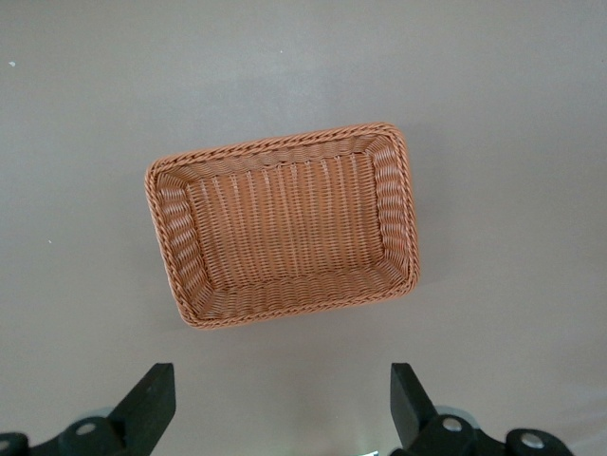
- How long is the brown basket in actual size?
(A) 58.6 centimetres
(B) 100.6 centimetres
(C) 34.1 centimetres
- (C) 34.1 centimetres
- Give me the width of the brown basket, please.
(A) 24.2 centimetres
(B) 41.4 centimetres
(C) 14.2 centimetres
- (A) 24.2 centimetres
- Along the viewing direction, how far away is the brown basket?
(A) 54.9 centimetres
(B) 132.1 centimetres
(C) 205.0 centimetres
(D) 85.1 centimetres
- (A) 54.9 centimetres
